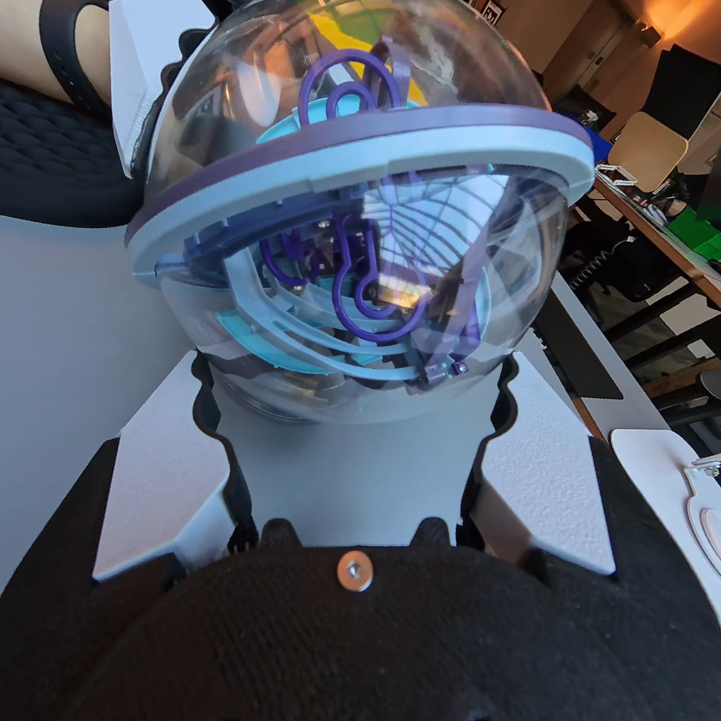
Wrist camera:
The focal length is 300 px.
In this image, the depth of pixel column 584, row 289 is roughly 218.2 cm.
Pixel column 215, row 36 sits 8.4 cm from the camera.
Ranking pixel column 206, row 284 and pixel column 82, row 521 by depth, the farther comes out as pixel column 206, row 284.
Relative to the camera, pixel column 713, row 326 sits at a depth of 126.3 cm.
